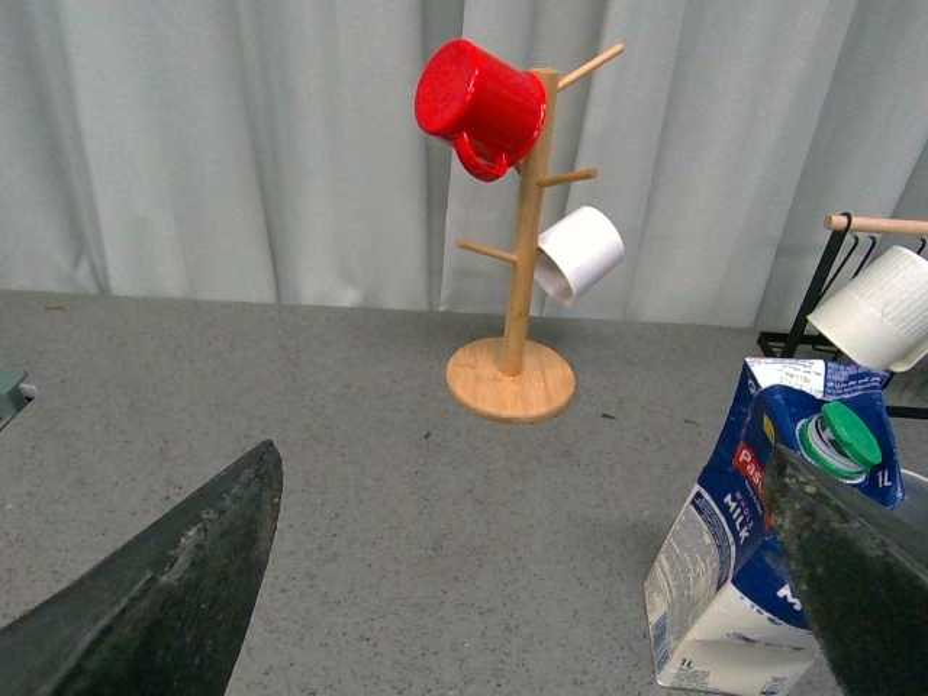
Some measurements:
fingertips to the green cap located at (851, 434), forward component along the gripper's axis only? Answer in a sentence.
Counting only the direction the gripper points, the green cap located at (851, 434) is ahead of the jaw tips by 11.4 cm.
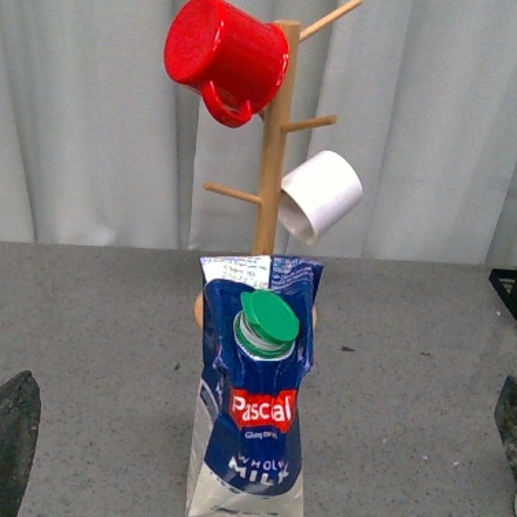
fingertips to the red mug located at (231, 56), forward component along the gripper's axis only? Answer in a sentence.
Counting only the direction the gripper points, the red mug located at (231, 56) is ahead of the jaw tips by 33.6 cm.
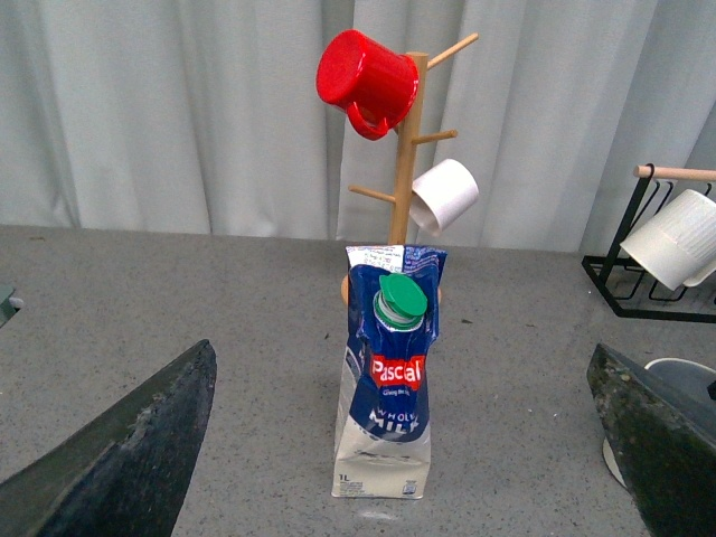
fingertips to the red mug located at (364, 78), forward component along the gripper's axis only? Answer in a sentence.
Counting only the direction the gripper points, the red mug located at (364, 78) is ahead of the jaw tips by 33.2 cm.
